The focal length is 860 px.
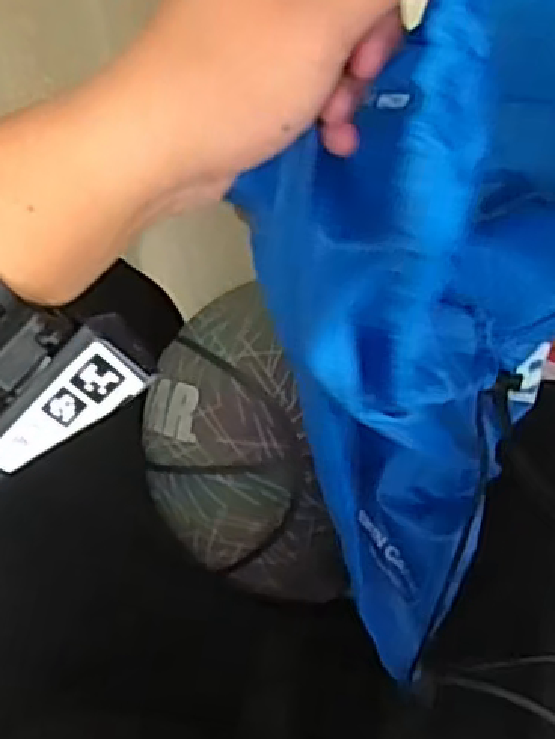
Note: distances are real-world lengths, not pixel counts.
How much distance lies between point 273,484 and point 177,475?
2.79 inches

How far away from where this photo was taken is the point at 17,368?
12.25 inches

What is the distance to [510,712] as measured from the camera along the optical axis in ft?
1.705

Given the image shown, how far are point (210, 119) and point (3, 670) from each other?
37.7 cm

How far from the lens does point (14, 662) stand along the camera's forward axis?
1.668ft

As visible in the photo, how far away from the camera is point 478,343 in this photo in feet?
1.428

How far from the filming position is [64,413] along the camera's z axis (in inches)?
12.39

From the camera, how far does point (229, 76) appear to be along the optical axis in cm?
27.1

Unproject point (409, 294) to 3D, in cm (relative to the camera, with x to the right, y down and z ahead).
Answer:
(4.4, -2.4, 29.3)

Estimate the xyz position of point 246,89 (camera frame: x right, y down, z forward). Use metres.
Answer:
(-0.010, -0.083, 0.273)

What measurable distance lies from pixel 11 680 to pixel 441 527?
272 mm

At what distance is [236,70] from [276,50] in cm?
1.4

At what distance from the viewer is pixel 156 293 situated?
66.1 centimetres

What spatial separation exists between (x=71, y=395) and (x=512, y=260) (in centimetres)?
22.8

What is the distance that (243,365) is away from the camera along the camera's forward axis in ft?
1.760

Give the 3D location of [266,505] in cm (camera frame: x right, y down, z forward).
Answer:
(-0.7, 8.5, 52.5)

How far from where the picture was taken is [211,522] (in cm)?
54.0
